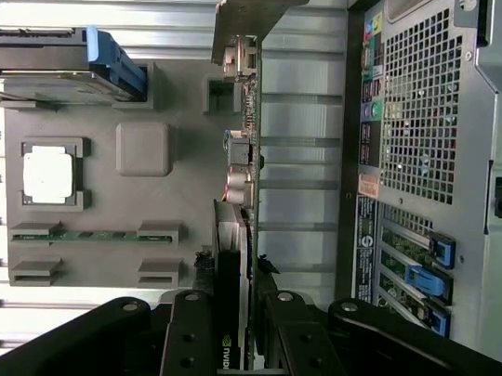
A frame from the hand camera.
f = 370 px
How wide should I open the fingers to get around the holder at x=142, y=149?
1) 2.9 centimetres
2) 9.3 centimetres
3) 5.2 centimetres
4) 16.8 centimetres

1

Looking at this photo, what's the depth of the gpu at x=245, y=163?
1) 6.6 centimetres
2) 31.3 centimetres
3) 14.4 centimetres
4) 68.3 centimetres

3

What depth does the camera see the holder at x=142, y=149 at?
1) 19.2 centimetres
2) 1.9 centimetres
3) 4.1 centimetres
4) 8.9 centimetres

1

